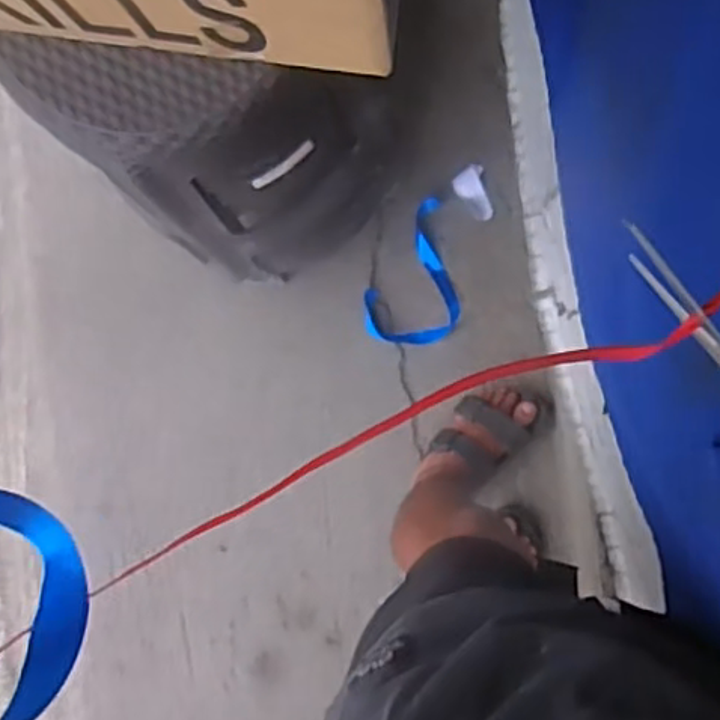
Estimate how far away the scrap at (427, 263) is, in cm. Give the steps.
Edges: (418, 205), (443, 341)
Actual size ≈ 22.1 cm
Apparent size = √((443 - 418)² + (341 - 205)²) = 138 px
Focal length ≈ 860 px
Distance = focal length × actual size / apparent size = 860 × 22.1 / 138 = 137.7 cm
